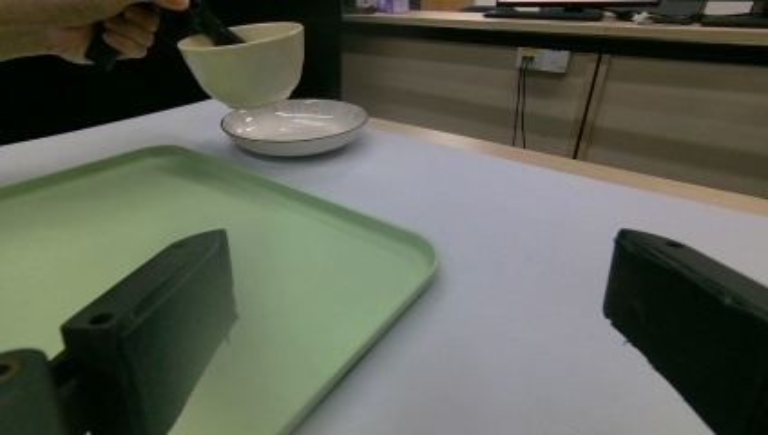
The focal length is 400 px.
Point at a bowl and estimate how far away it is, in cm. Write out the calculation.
Pixel: (247, 73)
Endpoints: (194, 75), (302, 57)
Size in the image = sqrt((302 - 194)**2 + (75 - 57)**2) = 109 px
Actual size ~ 10.2 cm
Distance = focal length * actual size / size in the image = 400 * 10.2 / 109 = 37.4 cm
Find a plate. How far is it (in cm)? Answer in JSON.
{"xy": [294, 127], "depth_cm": 52.9}
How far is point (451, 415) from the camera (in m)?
0.178
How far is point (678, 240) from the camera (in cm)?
29.9
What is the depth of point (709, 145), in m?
1.154
